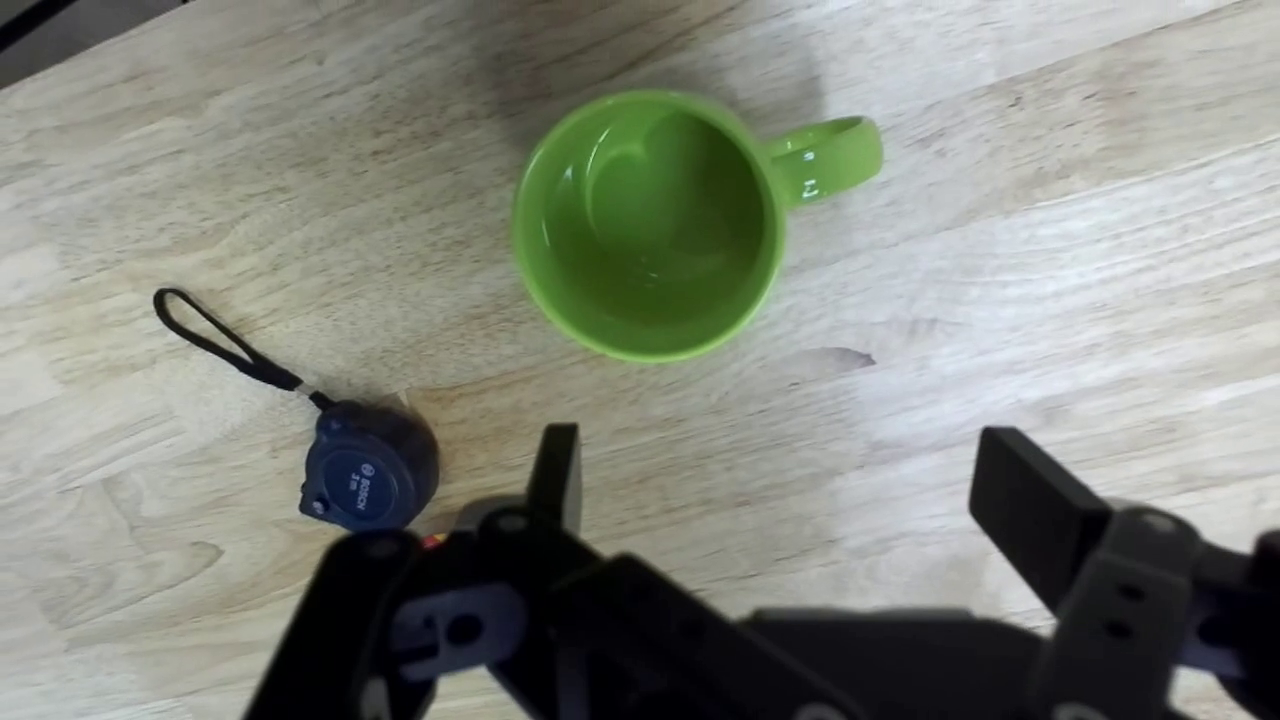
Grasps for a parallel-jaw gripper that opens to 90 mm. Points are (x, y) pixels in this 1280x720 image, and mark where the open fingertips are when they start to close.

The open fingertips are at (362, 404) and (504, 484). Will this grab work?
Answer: No

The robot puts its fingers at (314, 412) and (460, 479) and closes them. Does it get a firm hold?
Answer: Yes

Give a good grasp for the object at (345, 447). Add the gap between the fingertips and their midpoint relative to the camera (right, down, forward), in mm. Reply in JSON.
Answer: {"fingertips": [[296, 447], [457, 432]], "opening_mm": 88, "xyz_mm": [-135, 39, 371]}

